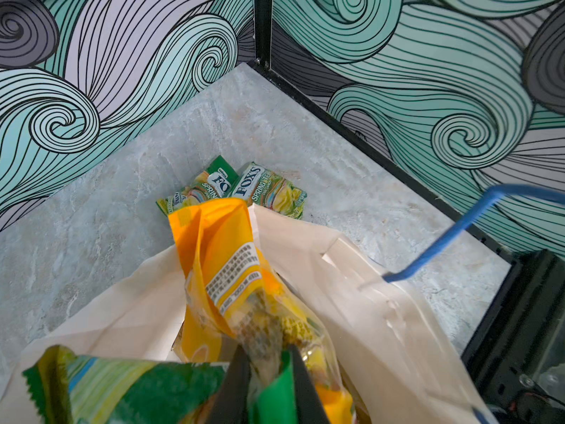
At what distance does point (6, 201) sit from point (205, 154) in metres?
0.38

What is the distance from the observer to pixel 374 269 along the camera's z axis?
0.18 metres

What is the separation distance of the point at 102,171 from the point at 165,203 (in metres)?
0.18

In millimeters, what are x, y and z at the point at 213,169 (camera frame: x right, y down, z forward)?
(-139, -78, 466)

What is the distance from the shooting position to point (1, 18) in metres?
0.29

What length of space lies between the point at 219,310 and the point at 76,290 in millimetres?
441

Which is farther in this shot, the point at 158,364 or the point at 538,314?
the point at 538,314

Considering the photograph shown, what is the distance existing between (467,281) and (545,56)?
31.4 centimetres

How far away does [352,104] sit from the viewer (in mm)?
572

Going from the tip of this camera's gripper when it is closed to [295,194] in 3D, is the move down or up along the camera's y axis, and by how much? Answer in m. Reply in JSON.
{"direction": "up", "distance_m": 0.082}

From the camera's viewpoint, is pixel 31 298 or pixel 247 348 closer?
pixel 247 348

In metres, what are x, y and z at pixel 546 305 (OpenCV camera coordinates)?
(0.438, 0.146, 0.428)

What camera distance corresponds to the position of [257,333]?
84 millimetres

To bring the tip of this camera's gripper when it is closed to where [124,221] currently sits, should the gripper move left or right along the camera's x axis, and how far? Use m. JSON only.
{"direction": "left", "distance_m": 0.297}

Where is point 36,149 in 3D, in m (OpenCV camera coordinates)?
(-0.450, -0.107, 0.400)

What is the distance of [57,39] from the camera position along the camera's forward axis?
34.3 cm

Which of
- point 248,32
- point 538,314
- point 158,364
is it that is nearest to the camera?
point 158,364

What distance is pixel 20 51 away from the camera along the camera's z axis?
320 mm

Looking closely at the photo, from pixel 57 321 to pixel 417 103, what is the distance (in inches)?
28.61

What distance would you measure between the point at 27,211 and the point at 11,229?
0.148 ft

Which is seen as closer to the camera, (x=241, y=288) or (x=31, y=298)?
(x=241, y=288)

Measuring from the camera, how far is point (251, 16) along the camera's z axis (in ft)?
1.90

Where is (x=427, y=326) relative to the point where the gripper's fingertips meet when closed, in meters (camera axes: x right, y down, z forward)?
(0.104, 0.018, 0.071)

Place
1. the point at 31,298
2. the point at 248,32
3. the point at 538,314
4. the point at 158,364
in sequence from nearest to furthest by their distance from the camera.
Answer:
1. the point at 158,364
2. the point at 31,298
3. the point at 538,314
4. the point at 248,32

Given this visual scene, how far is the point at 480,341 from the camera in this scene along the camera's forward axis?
1.328 ft

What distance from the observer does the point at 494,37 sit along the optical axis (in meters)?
0.35

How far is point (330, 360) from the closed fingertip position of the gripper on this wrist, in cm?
2.8
